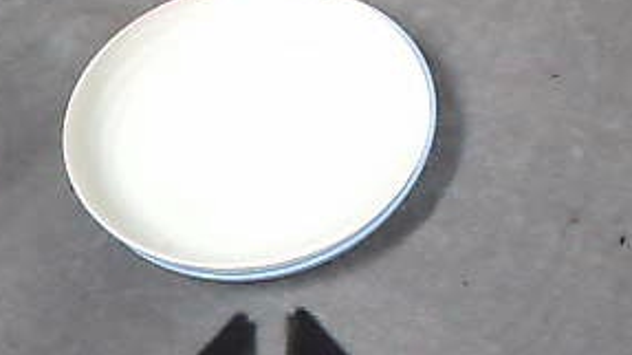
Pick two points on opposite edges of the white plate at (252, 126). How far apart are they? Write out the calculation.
Actual span ≈ 20.9 cm
Edge pixels: (64, 130), (432, 130)
Apparent span = 432 − 64 = 368 px
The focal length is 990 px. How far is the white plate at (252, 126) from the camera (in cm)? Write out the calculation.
Depth = focal length × actual span ÷ apparent span = 990 × 20.9 ÷ 368 = 56.2 cm
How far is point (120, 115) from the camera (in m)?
0.590
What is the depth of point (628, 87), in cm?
53.7
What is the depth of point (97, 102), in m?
0.592
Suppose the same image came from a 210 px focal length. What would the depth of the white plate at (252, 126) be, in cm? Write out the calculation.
Depth = focal length × actual span ÷ apparent span = 210 × 20.9 ÷ 368 = 11.9 cm
